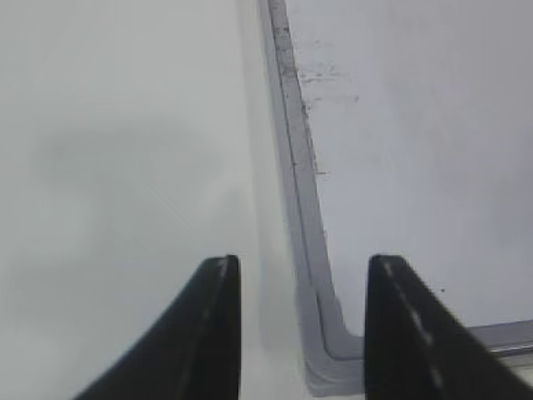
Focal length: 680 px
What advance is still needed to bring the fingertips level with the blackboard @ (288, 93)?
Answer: 0.288 m.
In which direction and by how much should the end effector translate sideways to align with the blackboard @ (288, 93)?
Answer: 0.006 m to the left.
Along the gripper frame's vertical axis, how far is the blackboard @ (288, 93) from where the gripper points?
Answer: 0.052 m down.
